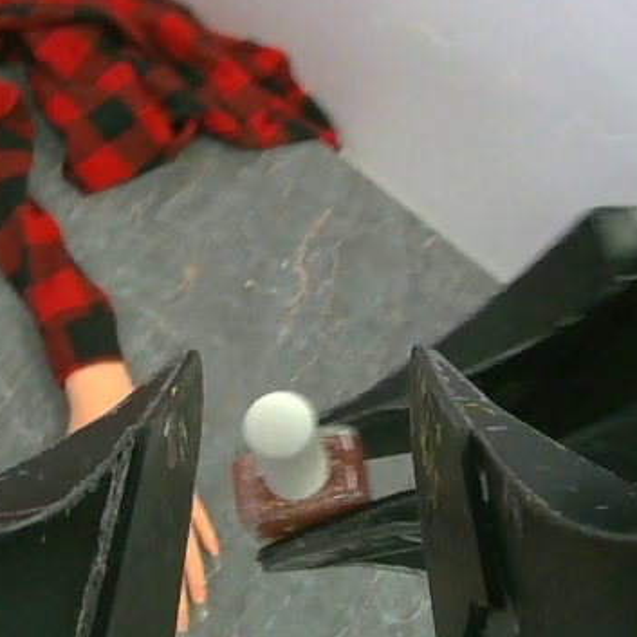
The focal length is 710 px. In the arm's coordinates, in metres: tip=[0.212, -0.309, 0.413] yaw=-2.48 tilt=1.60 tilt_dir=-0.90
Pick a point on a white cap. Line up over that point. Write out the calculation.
White cap: pixel (280, 437)
Spot straight below the gripper: below the picture
Gap right in the picture ≈ -0.002 m
Gap up in the picture ≈ -0.009 m, after correcting for the viewing angle (in raw pixels, the point is above the landing spot)
Picture right, in the arm's axes = (cos(yaw), sin(yaw)) = (cos(-2.48), sin(-2.48)) = (-0.789, -0.614)
Picture up, in the arm's axes = (-sin(yaw), cos(yaw)) = (0.614, -0.789)
Move = gap right · picture right + gap up · picture up = -0.002 · (-0.789, -0.614) + (-0.009) · (0.614, -0.789) = (-0.004, 0.008) m
Goal = tip + move = (0.212, -0.309) + (-0.004, 0.008) = (0.208, -0.301) m
Distance to move = √((-0.004)² + 0.008²) = 0.009 m
Lined up before moving (within 0.02 m)? 0.009 < 0.02, so yes
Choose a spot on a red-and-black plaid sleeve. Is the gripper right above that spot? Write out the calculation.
Red-and-black plaid sleeve: pixel (58, 305)
Spot straight below the gripper: below the picture
Gap right in the picture ≈ -0.098 m
Gap up in the picture ≈ 0.257 m
Picture right, in the arm's axes = (cos(yaw), sin(yaw)) = (cos(-2.48), sin(-2.48)) = (-0.789, -0.614)
Picture up, in the arm's axes = (-sin(yaw), cos(yaw)) = (0.614, -0.789)
Move = gap right · picture right + gap up · picture up = -0.098 · (-0.789, -0.614) + 0.257 · (0.614, -0.789) = (0.235, -0.143) m
Goal = tip + move = (0.212, -0.309) + (0.235, -0.143) = (0.447, -0.452) m
Distance to move = √(0.235² + (-0.143)²) = 0.275 m
Lined up (within 0.02 m)? 0.275 ≥ 0.02, so no
